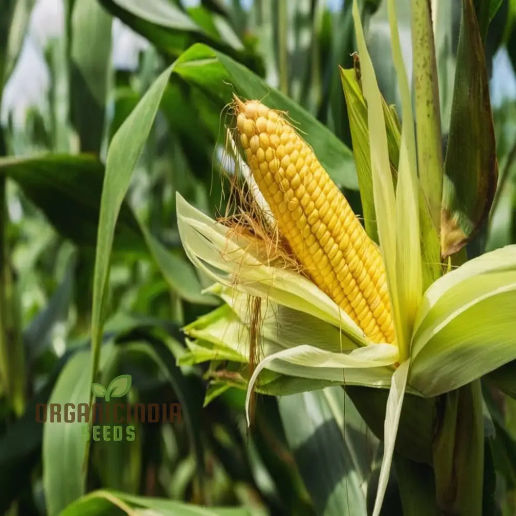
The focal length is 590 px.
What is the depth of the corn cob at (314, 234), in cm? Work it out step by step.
Edges: (233, 98), (394, 339)
Real span ≈ 15.7 cm
Apparent span = √((394 − 233)² + (339 − 98)²) = 290 px
Depth = focal length × real span ÷ apparent span = 590 × 15.7 ÷ 290 = 31.9 cm
